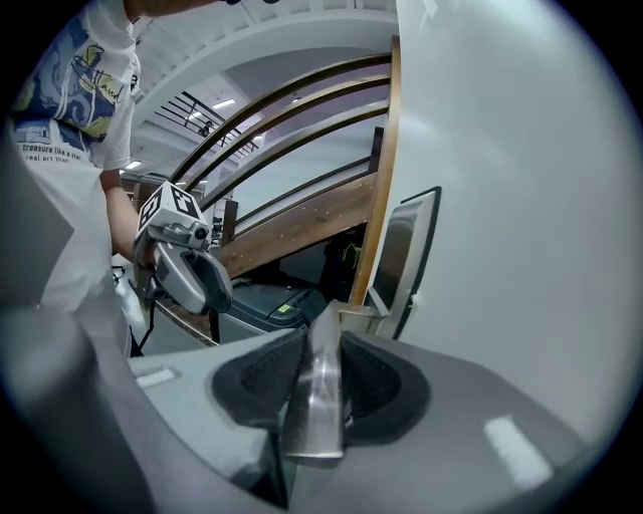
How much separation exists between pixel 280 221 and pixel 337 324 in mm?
684

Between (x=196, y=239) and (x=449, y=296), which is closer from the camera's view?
(x=449, y=296)

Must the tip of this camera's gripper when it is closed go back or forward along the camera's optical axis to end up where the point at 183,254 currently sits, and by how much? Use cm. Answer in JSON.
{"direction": "forward", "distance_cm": 4.8}

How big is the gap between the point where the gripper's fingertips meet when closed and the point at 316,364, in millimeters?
27

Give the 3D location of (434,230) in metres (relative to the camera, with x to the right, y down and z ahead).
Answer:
(0.075, -0.017, 0.088)

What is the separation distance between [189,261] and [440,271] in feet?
0.900

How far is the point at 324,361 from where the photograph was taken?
0.294 feet

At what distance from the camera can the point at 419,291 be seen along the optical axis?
9.4 centimetres

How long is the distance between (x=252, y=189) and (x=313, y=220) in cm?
199.3

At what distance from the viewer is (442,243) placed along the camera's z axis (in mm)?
79

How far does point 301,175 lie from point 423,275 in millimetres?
2225

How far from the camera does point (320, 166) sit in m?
1.907

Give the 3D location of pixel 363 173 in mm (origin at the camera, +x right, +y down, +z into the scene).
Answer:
(537, -1096, 1824)

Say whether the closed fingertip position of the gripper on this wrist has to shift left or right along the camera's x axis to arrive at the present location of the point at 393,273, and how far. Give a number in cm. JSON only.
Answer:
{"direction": "right", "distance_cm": 6.7}

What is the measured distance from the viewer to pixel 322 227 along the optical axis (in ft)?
2.282

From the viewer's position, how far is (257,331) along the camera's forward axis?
0.618 meters

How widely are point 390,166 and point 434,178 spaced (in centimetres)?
45.9

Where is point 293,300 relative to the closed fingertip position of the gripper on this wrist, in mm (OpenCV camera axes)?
(-144, 183, 666)

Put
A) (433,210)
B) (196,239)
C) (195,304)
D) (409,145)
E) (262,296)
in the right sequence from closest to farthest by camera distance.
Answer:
(433,210) < (195,304) < (409,145) < (196,239) < (262,296)

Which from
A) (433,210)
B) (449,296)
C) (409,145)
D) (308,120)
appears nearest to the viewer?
(449,296)

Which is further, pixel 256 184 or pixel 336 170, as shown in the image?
pixel 256 184

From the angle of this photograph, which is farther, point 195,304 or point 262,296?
point 262,296

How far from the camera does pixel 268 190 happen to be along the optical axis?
82.01 inches

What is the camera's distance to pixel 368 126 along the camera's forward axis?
5.655 feet

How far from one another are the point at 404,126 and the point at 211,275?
0.338m

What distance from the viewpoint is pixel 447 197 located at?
0.077 metres

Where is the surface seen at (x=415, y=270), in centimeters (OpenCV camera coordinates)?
(6.6, 1.0, 9.8)
